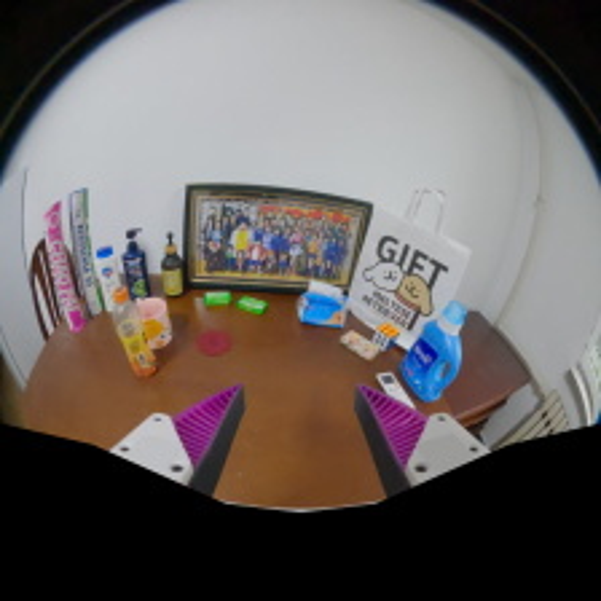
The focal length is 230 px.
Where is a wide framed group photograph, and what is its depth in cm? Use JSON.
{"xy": [277, 240], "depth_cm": 75.0}
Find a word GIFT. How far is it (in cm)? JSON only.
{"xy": [414, 266], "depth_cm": 58.5}
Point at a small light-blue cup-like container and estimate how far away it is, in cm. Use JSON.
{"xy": [323, 307], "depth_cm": 68.9}
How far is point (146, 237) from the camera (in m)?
0.704
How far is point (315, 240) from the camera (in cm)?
77.3
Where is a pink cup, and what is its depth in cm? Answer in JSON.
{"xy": [156, 320], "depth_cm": 46.4}
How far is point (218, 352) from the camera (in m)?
0.536
